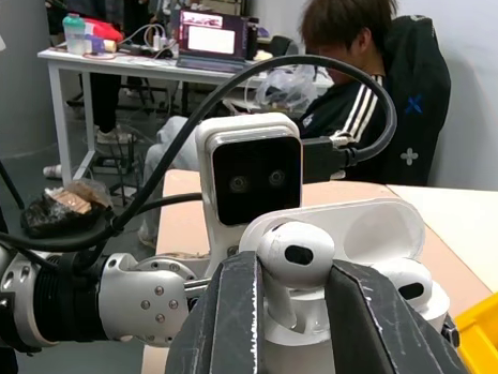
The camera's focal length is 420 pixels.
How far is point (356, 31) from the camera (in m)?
1.011
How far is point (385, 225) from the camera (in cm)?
13.6
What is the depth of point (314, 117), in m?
1.108
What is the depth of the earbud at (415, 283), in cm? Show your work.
Physical size ≈ 1.6 cm
Opposite edges: (392, 260), (429, 297)
Size in the image = √((429 - 392)² + (297 - 260)²) = 52 px
Depth = focal length × physical size / size in the image = 420 × 1.6 / 52 = 12.9 cm
